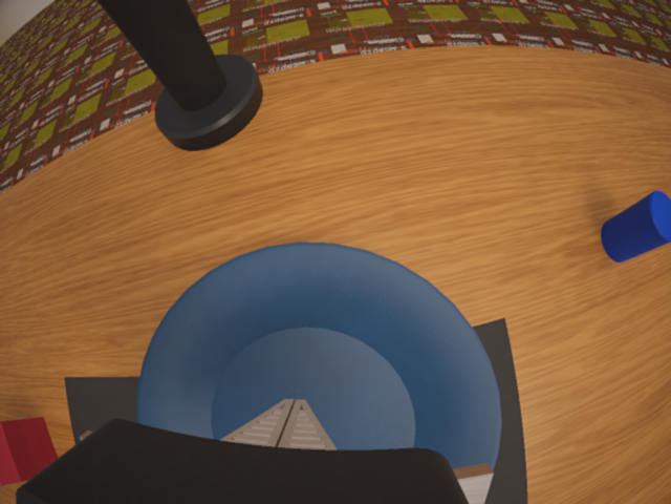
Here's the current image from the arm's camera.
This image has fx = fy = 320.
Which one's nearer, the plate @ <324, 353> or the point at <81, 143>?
plate @ <324, 353>
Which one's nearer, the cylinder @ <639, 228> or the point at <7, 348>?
cylinder @ <639, 228>
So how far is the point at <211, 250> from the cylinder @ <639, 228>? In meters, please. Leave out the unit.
0.275
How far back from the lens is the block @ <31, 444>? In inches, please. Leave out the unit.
5.8
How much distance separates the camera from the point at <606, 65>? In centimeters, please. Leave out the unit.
22.2
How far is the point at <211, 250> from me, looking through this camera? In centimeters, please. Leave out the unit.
20.0
